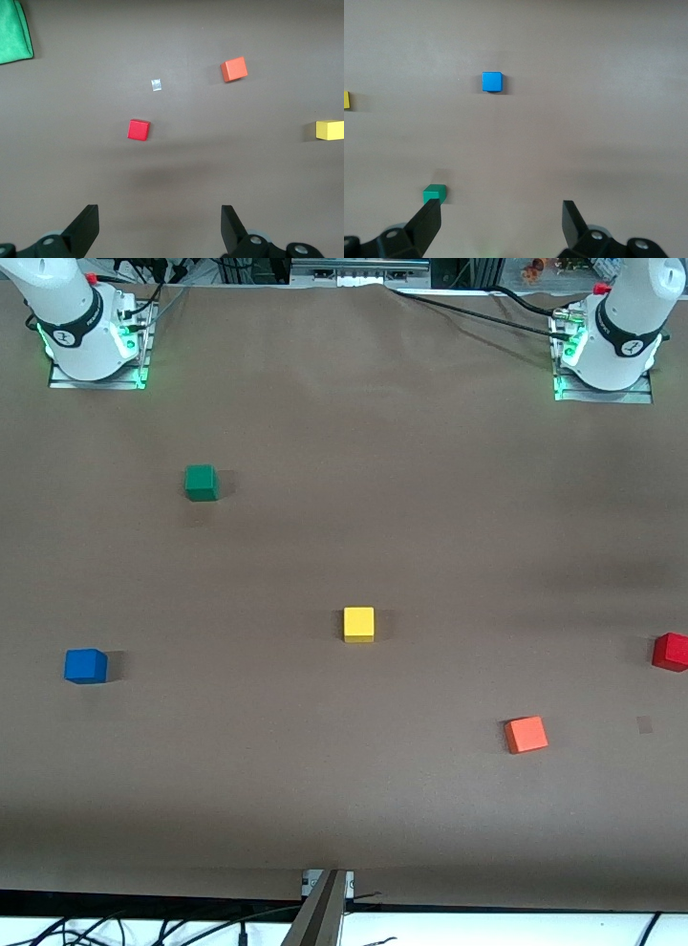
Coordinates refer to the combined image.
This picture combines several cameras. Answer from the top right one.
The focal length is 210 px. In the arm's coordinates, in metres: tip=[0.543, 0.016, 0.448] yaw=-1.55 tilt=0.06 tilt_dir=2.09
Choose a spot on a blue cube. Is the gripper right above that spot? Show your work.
Blue cube: at (492, 81)
Going straight down, the gripper lands at: (520, 127)
Offset right in the image ≈ -0.069 m
Offset up in the image ≈ 0.128 m
Image right, in the arm's axes = (cos(yaw), sin(yaw)) = (cos(-1.55), sin(-1.55)) = (0.021, -1.000)
Image up, in the arm's axes = (-sin(yaw), cos(yaw)) = (1.000, 0.021)
Move = offset right · image right + offset up · image up = -0.069 · (0.021, -1.000) + 0.128 · (1.000, 0.021) = (0.127, 0.072) m
Goal = tip + move = (0.543, 0.016) + (0.127, 0.072) = (0.670, 0.088) m
Distance to move = √(0.127² + 0.072²) = 0.146 m
Lined up (within 0.02 m)? 0.146 ≥ 0.02, so no
